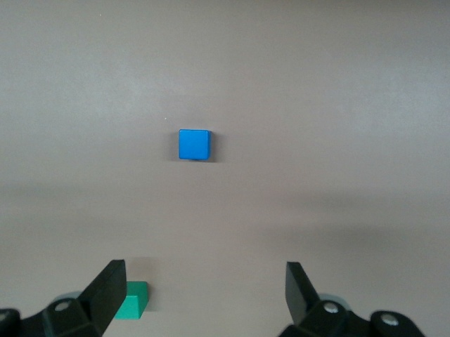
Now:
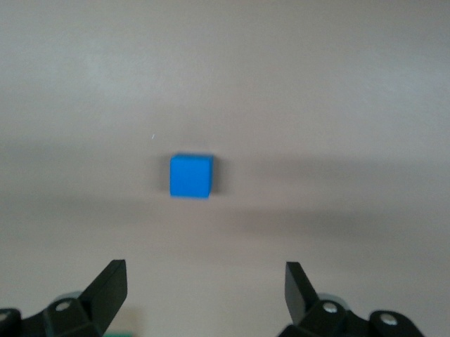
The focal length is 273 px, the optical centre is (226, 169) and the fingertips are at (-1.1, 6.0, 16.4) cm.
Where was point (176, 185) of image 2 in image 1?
[184, 148]
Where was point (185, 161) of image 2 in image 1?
[191, 130]
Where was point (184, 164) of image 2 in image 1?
[190, 132]
